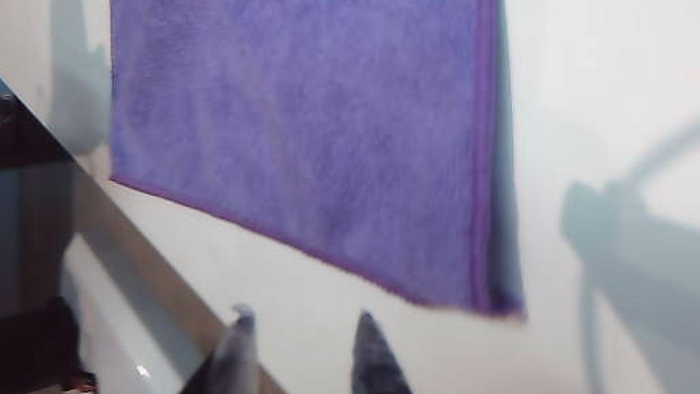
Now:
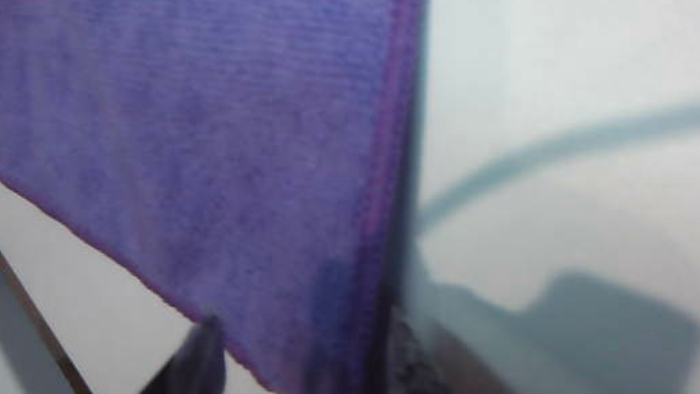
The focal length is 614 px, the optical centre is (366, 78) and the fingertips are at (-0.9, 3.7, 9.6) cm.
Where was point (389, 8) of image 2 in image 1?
out of view
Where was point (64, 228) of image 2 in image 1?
[234, 226]
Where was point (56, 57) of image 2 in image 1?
[218, 89]
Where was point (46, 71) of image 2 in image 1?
[210, 102]
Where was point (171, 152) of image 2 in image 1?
[322, 135]
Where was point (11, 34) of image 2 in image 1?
[178, 79]
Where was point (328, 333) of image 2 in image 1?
[457, 239]
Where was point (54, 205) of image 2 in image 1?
[223, 208]
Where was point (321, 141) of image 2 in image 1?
[436, 99]
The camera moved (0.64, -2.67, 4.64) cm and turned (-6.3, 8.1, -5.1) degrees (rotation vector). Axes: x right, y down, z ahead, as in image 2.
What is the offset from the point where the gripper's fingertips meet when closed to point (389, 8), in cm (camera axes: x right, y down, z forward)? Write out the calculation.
In image 1: out of view, so can't triangulate
Estimated depth: about 11.6 cm
Right of the camera = (x - centre x) * depth / focal length = (389 - 366) * 11.6 / 614 = 0.4 cm
Down from the camera = (y - centre y) * depth / focal length = (8 - 78) * 11.6 / 614 = -1.3 cm
Offset = (right, down, depth) - fingertips = (0.4, -1.3, 11.6) - (-0.9, 3.7, 9.6) = (1.3, -5.0, 2.0) cm
If I closed now, would that point be between the fingertips? no
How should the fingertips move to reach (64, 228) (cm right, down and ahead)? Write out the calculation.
In image 1: (234, 226)
Lens distortion: small
Corrected for the turn = (234, 226) rotated by (6.3, -8.1, 5.1) degrees = (133, 144)
Shift in y = 144 - 228 = -84 px
Pixels from centre = 144 - 78 = 66 px
Depth = (focal length * move down - pixels from centre * move ahead) / shift = (614 * (-2.67) - 66 * 4.64) / (-84) = (-1639.38 - 306.24) / (-84) = -1945.62 / (-84) = 23.2 cm
Right of the camera = (x - centre x) * depth / focal length = (64 - 366) * 23.2 / 614 = -11.4 cm
Down from the camera = (y - centre y) * depth / focal length = (228 - 78) * 23.2 / 614 = 5.7 cm
Offset = (right, down, depth) - fingertips = (-11.4, 5.7, 23.2) - (-0.9, 3.7, 9.6) = (-10.5, 2.0, 13.6) cm
If I closed now, would that point be between the fingertips? no
